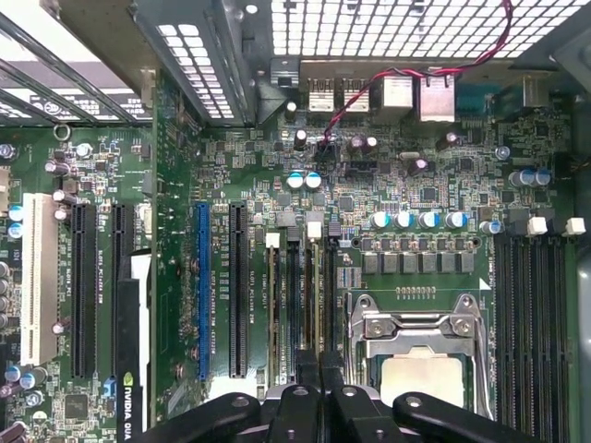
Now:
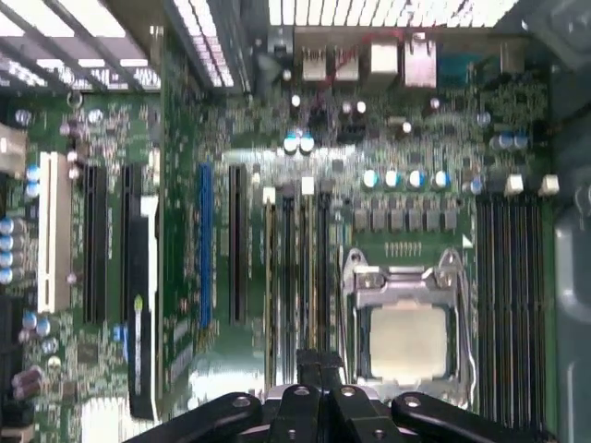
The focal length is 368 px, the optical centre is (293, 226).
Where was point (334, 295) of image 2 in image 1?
[342, 344]
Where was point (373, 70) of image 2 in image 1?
[385, 104]
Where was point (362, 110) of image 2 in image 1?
[372, 144]
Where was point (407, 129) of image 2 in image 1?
[421, 165]
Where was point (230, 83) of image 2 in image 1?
[230, 116]
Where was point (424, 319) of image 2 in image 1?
[438, 370]
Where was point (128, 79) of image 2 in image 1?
[120, 111]
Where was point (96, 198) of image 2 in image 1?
[85, 239]
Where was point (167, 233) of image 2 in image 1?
[160, 296]
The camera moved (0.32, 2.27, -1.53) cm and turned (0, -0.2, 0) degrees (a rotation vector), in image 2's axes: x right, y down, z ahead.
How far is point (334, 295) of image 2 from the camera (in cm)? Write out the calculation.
In image 1: (342, 344)
Lens distortion: small
Corrected for the turn = (342, 344) rotated by (0, 0.2, 0) degrees = (343, 344)
Parallax in y = 344 - 295 = 49 px
Pixels from centre = 344 - 226 = 118 px
Depth = (focal length · move down - pixels from centre · move ahead) / parallax = (368 · 2.27 - 118 · (-1.53)) / 49 = (835.36 - (-180.54)) / 49 = 1015.9 / 49 = 20.7 cm
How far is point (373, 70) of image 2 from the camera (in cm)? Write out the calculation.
In image 1: (385, 104)
Lens distortion: small
Corrected for the turn = (385, 104) rotated by (0, 0.2, 0) degrees = (386, 104)
Parallax in y = 104 - 70 = 34 px
Pixels from centre = 104 - 226 = -122 px
Depth = (focal length · move down - pixels from centre · move ahead) / parallax = (368 · 2.27 - (-122) · (-1.53)) / 34 = (835.36 - 186.66) / 34 = 648.7 / 34 = 19.1 cm
